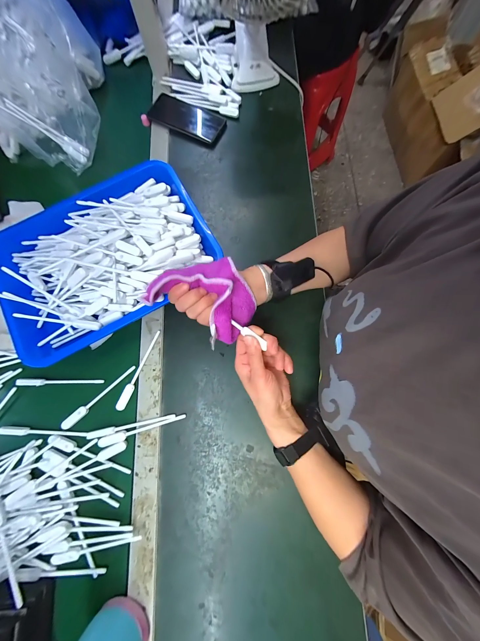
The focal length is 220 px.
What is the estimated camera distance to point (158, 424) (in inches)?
14.23

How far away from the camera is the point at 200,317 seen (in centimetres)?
31.0

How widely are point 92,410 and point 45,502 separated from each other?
139 mm

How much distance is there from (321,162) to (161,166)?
1.24 meters

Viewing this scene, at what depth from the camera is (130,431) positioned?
0.36 m

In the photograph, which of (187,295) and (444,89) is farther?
(444,89)

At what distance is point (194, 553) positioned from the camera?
325 mm

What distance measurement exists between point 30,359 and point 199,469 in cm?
32.3

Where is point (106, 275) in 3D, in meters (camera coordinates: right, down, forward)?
(-0.226, -0.075, 0.367)

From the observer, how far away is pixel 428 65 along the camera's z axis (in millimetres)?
1037

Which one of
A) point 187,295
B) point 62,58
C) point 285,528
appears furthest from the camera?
point 62,58

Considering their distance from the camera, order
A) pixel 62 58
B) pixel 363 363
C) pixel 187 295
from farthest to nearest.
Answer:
pixel 62 58, pixel 187 295, pixel 363 363

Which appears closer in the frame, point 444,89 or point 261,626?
point 261,626

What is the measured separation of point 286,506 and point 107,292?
0.45m

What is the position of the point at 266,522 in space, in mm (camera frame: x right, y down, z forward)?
(41, 311, 336)

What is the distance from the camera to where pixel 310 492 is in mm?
291

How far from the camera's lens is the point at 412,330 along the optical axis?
7.90 inches

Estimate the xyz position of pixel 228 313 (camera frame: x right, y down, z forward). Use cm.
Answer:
(-1.7, -0.9, 30.4)

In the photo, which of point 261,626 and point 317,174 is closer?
point 261,626

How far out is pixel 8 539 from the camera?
31.5 centimetres

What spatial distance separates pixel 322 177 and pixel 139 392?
144.4 centimetres

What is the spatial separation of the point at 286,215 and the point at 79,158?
45.1 centimetres

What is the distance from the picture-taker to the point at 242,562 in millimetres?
325
